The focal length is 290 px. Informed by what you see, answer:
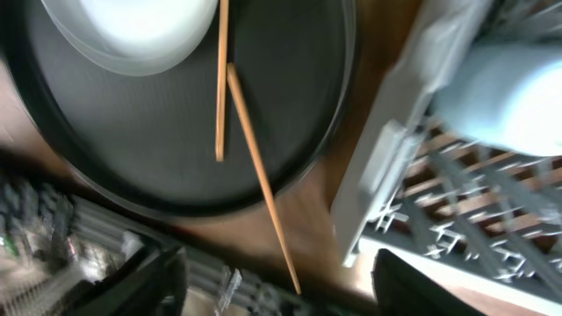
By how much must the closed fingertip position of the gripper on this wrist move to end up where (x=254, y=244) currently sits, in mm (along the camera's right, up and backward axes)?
(-30, -74, -260)

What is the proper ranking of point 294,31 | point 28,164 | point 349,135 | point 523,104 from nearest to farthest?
point 523,104 → point 294,31 → point 349,135 → point 28,164

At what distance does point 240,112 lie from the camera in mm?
300

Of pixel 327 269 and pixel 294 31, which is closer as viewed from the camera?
pixel 294 31

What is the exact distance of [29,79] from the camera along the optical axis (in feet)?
1.051

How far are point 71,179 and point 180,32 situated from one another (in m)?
0.248

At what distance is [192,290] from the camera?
37.7 cm

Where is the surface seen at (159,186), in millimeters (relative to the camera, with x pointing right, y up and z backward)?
(-146, -36, -349)

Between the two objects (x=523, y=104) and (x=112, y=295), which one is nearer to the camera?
(x=112, y=295)

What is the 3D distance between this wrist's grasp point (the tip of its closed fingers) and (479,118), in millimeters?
160

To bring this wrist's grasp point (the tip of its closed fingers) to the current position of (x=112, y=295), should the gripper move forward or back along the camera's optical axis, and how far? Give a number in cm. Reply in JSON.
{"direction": "back", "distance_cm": 3.3}

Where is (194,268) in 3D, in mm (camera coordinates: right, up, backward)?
(-108, -143, -366)

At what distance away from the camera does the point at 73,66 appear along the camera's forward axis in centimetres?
32.0

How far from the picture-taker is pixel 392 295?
3.14 inches

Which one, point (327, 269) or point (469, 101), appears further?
point (327, 269)

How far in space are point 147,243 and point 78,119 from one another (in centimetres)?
17.3

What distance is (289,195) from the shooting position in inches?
12.79

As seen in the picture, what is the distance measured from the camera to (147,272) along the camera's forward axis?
0.073 m

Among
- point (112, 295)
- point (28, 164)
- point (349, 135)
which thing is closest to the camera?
point (112, 295)

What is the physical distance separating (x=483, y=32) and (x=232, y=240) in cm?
33.1

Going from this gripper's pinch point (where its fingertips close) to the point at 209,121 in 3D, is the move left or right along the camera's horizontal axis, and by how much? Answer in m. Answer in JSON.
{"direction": "left", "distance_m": 0.075}

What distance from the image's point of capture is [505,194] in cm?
25.8

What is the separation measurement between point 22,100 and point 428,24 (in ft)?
1.358

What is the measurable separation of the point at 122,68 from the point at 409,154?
0.972 ft

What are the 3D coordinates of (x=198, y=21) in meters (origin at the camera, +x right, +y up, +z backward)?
(-0.078, 0.133, -0.278)

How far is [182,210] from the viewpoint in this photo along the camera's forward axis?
0.348m

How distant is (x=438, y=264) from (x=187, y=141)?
0.970ft
